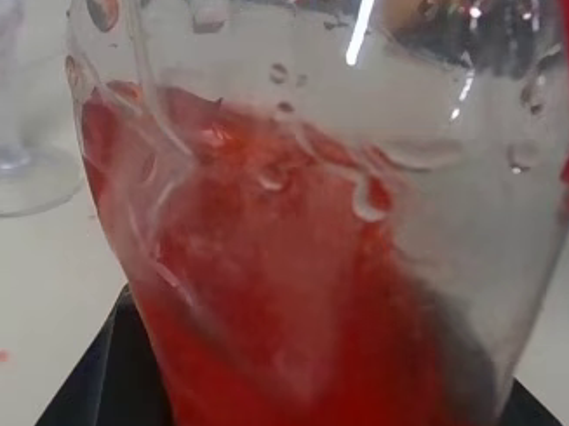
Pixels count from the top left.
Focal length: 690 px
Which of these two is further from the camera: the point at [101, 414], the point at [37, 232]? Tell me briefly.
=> The point at [37, 232], I'd say.
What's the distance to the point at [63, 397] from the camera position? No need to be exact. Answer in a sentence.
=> The depth is 6 cm.
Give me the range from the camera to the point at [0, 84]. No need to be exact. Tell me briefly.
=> Around 28 cm.
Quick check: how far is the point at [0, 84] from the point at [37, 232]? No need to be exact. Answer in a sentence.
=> I'd say 6 cm.
